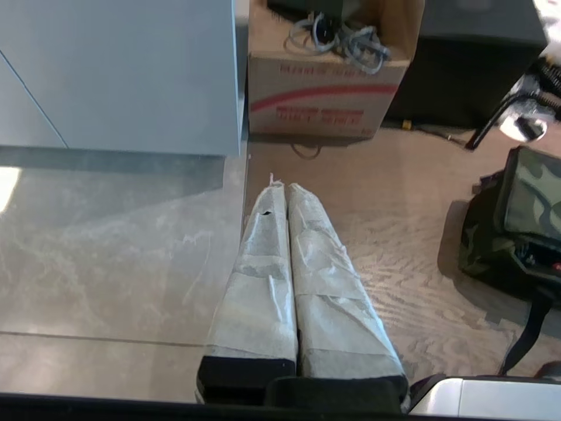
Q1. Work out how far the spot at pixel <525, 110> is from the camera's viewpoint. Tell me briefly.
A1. 98.3 centimeters.

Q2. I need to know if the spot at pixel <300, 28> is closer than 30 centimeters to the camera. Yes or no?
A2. No.

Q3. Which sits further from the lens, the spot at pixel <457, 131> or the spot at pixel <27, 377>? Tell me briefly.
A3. Looks like the spot at pixel <457, 131>.

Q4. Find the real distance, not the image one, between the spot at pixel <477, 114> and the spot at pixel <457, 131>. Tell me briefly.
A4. Roughly 5.8 centimeters in a straight line.

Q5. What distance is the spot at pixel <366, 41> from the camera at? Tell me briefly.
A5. It's roughly 72.3 centimeters from the lens.

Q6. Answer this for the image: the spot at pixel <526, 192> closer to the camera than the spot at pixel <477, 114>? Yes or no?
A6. Yes.

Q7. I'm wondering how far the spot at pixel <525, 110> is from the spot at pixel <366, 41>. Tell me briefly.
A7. 51.9 centimeters or so.

